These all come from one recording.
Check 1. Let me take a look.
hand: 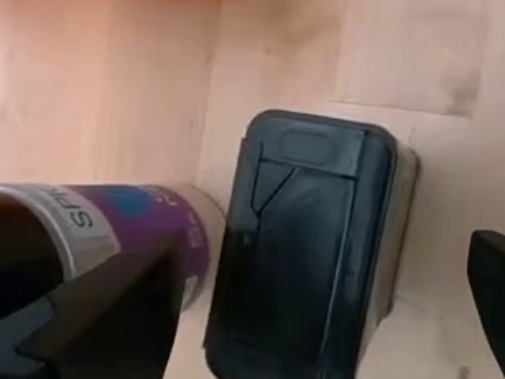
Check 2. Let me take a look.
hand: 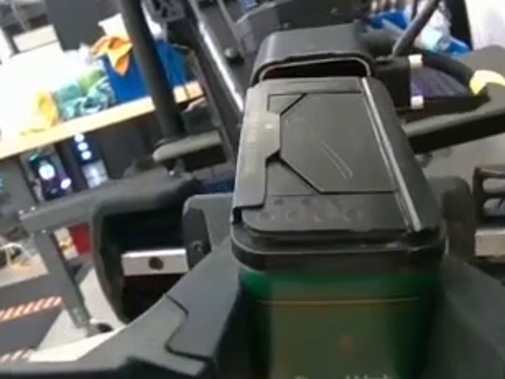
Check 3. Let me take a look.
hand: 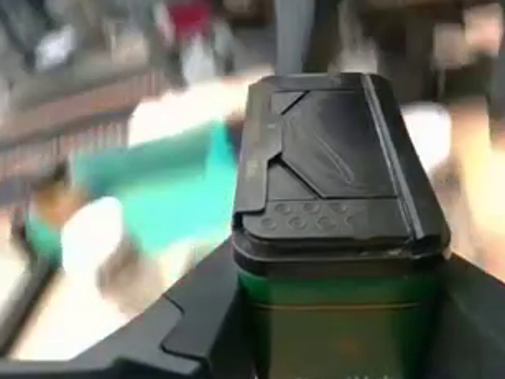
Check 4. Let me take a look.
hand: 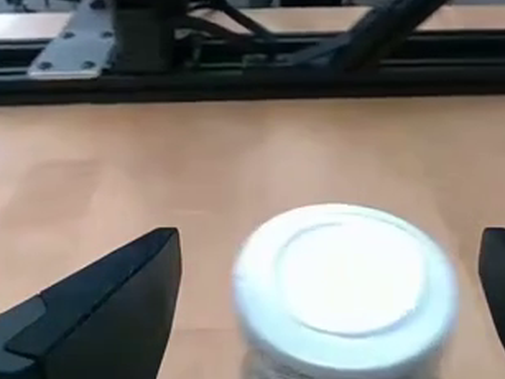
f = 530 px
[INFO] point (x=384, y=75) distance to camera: 36.6cm.
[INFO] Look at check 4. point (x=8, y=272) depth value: 25.7cm.
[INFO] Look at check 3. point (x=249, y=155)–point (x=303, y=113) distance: 1.5cm.
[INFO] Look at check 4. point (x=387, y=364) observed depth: 10.0cm.
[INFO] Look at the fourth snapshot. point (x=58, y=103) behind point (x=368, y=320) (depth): 27.2cm.
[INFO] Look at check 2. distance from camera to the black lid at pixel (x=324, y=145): 8.8cm.
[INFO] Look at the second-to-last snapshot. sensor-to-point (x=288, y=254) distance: 7.2cm.
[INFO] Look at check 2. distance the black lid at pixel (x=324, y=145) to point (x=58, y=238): 243.7cm.
